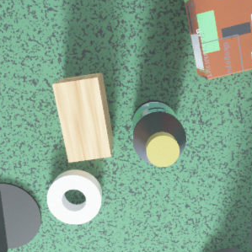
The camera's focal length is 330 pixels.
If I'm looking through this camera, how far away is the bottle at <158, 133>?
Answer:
301 mm
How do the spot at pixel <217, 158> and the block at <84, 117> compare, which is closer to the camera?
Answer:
The block at <84, 117>
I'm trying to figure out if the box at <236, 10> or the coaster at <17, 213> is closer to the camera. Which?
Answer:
The box
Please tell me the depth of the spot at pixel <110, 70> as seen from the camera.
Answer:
397 mm
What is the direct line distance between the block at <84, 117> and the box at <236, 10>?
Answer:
188 mm
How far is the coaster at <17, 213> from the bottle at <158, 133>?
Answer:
251 mm
